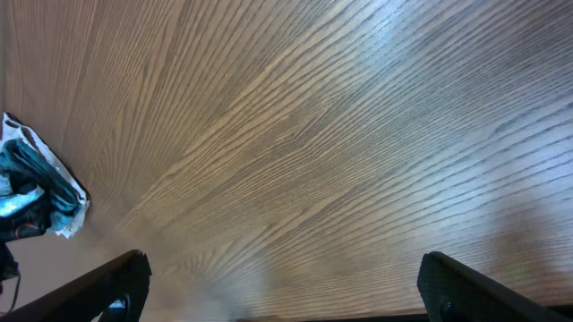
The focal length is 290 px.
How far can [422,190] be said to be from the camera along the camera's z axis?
29.4 centimetres

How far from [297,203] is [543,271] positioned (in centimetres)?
26.1

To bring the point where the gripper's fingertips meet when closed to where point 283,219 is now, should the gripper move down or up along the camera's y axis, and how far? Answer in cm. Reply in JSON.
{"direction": "down", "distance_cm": 5.1}

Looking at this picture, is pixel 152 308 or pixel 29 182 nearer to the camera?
pixel 29 182

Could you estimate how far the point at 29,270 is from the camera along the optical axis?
2.820 ft

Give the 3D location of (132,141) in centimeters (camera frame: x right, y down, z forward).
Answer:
(-26.2, -3.1, 49.9)

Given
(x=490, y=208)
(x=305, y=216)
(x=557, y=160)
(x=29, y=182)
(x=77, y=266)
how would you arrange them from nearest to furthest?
(x=557, y=160) < (x=490, y=208) < (x=305, y=216) < (x=29, y=182) < (x=77, y=266)

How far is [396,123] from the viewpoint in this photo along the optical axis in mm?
272

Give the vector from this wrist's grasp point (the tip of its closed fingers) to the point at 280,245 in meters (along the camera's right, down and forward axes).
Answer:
(-0.005, 0.098, 0.355)

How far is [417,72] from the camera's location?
242 mm

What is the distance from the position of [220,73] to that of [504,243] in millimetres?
346

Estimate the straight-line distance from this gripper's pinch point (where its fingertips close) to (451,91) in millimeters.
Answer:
218

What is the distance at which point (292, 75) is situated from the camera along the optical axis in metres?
0.30

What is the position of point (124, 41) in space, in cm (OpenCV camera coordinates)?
(-21.5, -15.9, 38.6)

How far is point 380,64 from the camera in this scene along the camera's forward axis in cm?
25.2

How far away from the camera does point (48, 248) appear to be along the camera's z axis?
90.1 centimetres

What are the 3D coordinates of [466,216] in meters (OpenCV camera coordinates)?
(0.181, 0.056, 0.284)

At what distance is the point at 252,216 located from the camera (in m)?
0.45

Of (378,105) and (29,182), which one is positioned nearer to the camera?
(378,105)

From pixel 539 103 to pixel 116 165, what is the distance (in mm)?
631

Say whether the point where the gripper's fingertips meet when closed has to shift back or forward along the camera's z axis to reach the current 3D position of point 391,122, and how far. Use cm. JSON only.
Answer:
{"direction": "forward", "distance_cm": 17.9}

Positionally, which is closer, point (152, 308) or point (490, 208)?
point (490, 208)

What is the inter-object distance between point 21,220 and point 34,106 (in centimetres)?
28.8

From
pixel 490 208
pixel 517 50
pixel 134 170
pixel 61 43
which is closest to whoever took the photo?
pixel 517 50

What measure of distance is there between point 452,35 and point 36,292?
3.885ft

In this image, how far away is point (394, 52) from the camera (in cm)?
24.2

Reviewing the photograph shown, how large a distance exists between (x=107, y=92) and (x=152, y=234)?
33.7cm
